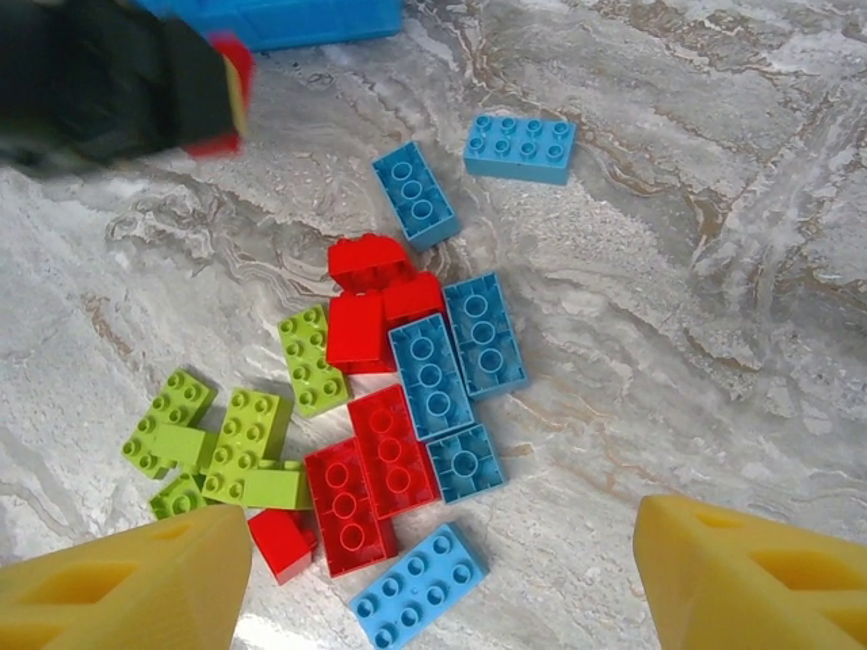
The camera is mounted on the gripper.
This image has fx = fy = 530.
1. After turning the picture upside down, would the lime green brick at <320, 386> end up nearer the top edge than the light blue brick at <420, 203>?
Yes.
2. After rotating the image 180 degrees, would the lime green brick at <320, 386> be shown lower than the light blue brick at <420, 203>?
No.
